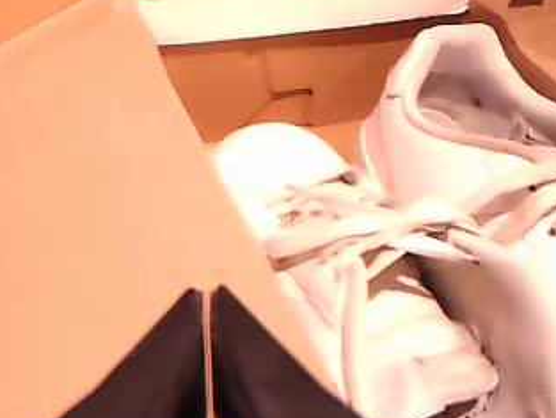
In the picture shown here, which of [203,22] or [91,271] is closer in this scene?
[91,271]

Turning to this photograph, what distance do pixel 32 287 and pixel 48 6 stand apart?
15.9cm

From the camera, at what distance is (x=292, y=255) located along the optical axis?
0.30 metres

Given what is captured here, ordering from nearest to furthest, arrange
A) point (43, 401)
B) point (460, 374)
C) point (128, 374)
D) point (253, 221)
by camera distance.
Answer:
point (128, 374) → point (43, 401) → point (460, 374) → point (253, 221)

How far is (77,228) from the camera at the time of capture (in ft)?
0.91

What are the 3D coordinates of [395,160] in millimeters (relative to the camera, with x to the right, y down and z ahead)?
(55, -23, 389)

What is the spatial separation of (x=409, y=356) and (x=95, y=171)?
5.20 inches

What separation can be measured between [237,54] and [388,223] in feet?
0.56

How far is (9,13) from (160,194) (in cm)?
14.9

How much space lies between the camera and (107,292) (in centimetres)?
25.8

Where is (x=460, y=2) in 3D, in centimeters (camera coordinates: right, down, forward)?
(10.2, -11.6, 45.7)

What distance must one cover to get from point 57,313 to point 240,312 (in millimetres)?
155

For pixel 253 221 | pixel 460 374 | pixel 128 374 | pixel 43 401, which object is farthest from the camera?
pixel 253 221

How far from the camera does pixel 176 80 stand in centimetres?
41.9

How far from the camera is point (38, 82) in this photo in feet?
1.11

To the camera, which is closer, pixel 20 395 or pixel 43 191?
pixel 20 395

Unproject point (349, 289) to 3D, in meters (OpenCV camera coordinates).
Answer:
(0.023, 0.026, 0.270)

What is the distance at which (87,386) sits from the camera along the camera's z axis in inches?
9.40

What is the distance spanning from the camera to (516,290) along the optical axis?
282 millimetres

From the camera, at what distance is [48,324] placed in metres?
0.26

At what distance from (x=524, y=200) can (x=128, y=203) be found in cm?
15.7

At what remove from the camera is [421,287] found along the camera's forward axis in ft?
1.08

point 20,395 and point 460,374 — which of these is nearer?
point 20,395
